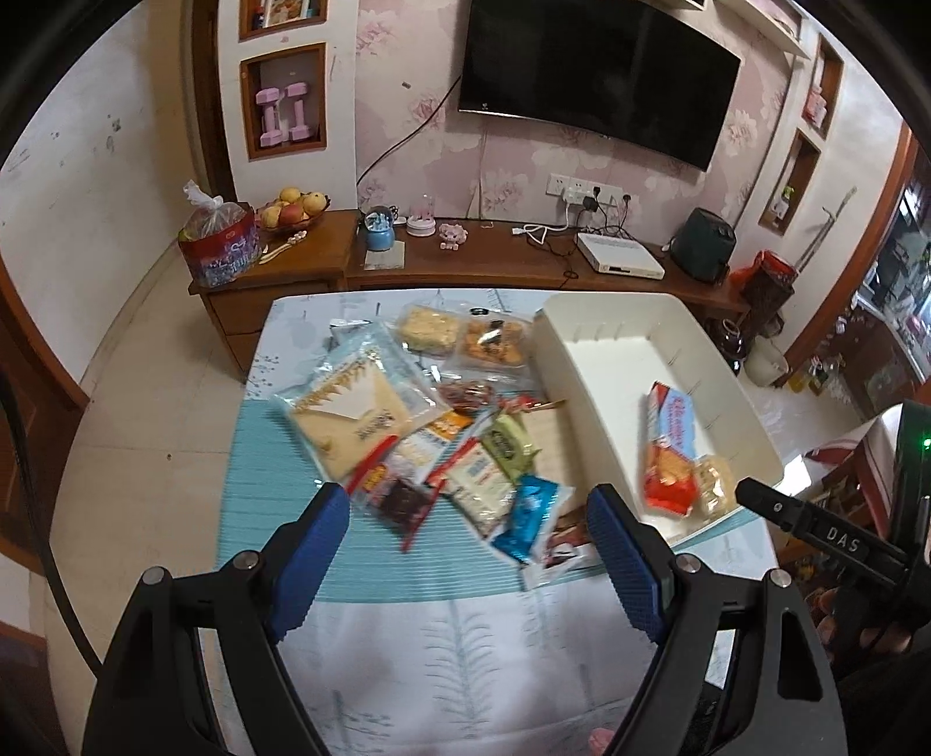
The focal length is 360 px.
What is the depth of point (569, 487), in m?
0.318
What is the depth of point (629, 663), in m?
0.245
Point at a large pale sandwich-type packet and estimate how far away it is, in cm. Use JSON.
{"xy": [355, 408], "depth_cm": 33.7}
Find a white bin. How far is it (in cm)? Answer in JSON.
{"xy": [739, 396], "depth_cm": 35.5}
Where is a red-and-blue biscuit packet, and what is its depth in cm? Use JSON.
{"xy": [669, 448], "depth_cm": 34.8}
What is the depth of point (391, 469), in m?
0.319
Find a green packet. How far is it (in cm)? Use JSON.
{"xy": [505, 445], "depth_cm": 34.7}
